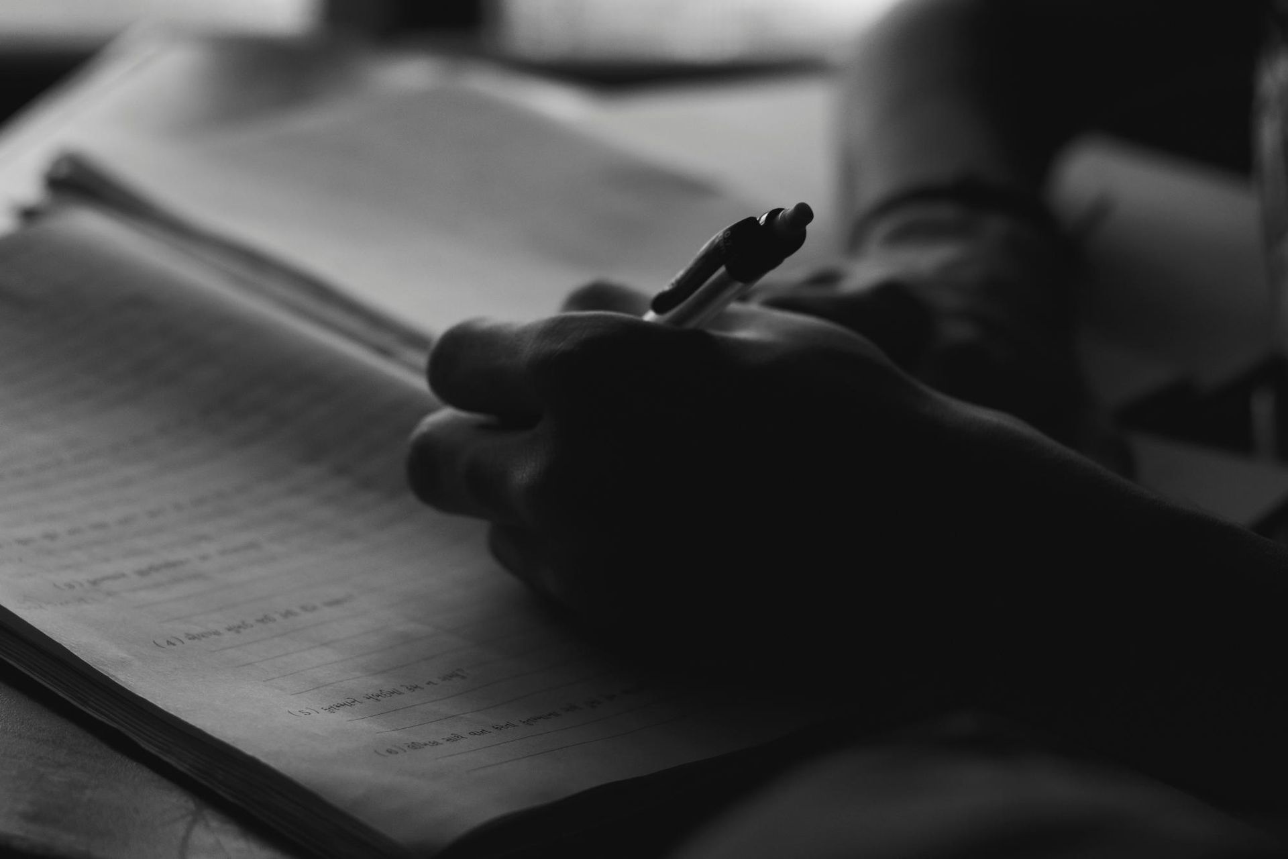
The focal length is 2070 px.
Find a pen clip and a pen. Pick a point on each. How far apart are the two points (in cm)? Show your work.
Pen clip: pixel (705, 264), depth ≈ 50.0 cm
Pen: pixel (729, 267), depth ≈ 49.3 cm
Gap in the image plane ≈ 0.6 cm
Depth gap = 50.0 − 49.3 = 0.7 cm
Distance = √(gap in the image plane² + depth gap²) = √(0.6² + 0.7²) = 0.9 cm
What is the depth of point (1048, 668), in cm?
50.3
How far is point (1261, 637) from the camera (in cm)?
49.3
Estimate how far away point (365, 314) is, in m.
0.666
